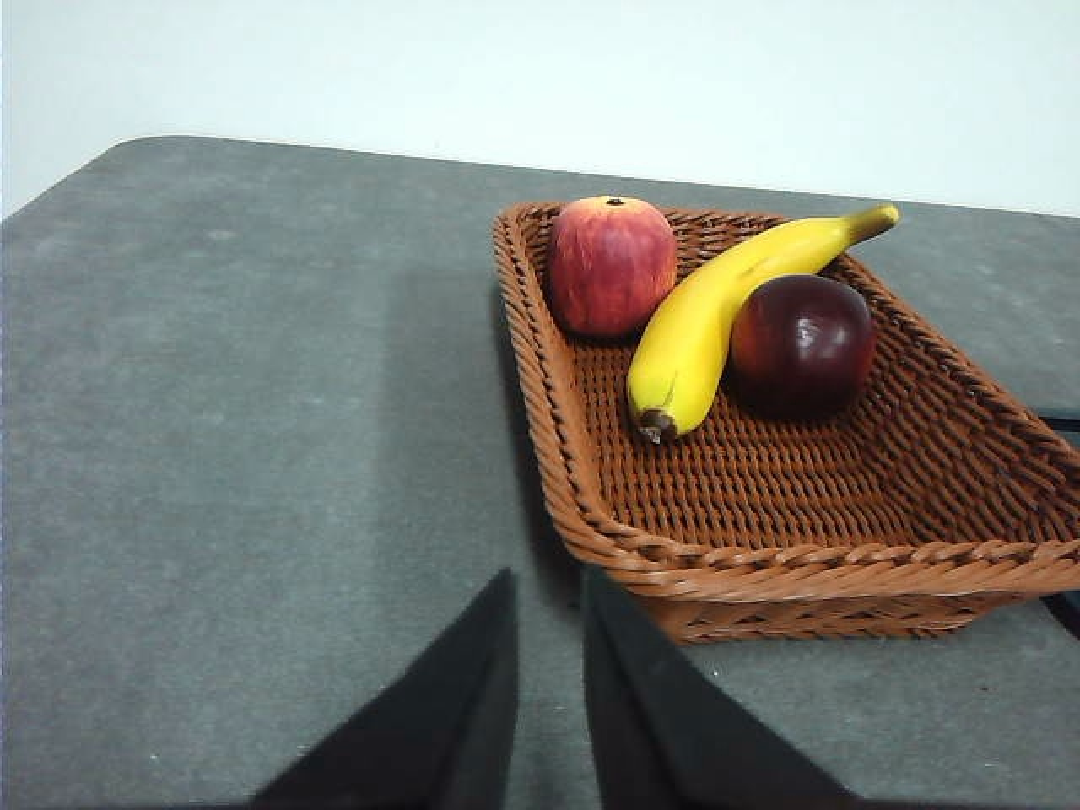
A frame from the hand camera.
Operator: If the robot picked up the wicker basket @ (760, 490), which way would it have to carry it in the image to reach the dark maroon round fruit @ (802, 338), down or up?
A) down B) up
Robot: B
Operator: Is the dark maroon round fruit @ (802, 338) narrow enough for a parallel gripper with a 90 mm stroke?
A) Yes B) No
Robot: A
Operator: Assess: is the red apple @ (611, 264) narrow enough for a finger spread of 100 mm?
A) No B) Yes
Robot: B
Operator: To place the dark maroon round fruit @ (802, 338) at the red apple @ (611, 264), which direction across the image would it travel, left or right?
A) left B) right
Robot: A
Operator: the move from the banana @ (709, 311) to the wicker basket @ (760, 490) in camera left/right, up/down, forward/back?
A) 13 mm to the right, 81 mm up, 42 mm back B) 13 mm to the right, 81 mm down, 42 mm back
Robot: B
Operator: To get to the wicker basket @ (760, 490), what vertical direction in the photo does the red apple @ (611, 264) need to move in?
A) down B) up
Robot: A
